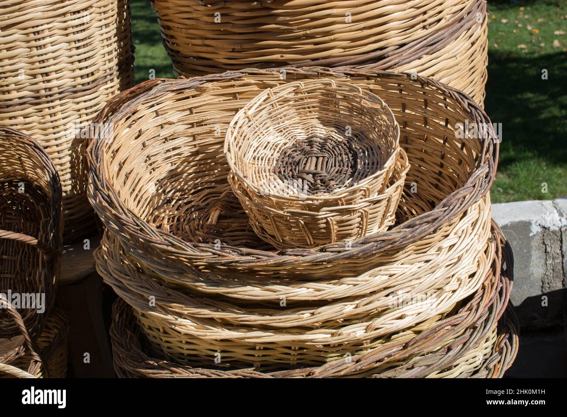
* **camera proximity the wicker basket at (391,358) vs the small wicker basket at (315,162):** wicker basket
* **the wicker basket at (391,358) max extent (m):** 0.5
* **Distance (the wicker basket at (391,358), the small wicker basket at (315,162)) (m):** 0.4
